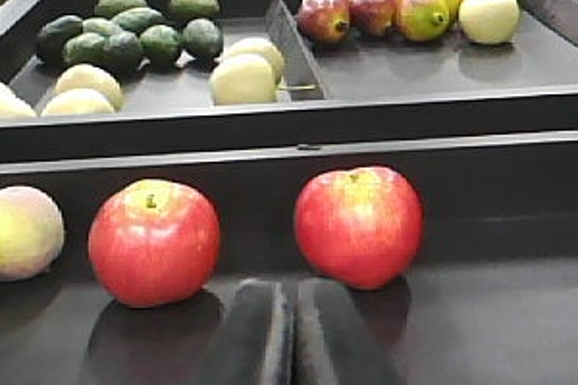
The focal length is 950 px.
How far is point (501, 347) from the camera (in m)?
0.642
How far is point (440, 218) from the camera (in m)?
0.832
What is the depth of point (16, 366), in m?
0.654
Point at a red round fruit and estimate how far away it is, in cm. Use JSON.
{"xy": [153, 239], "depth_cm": 68.0}
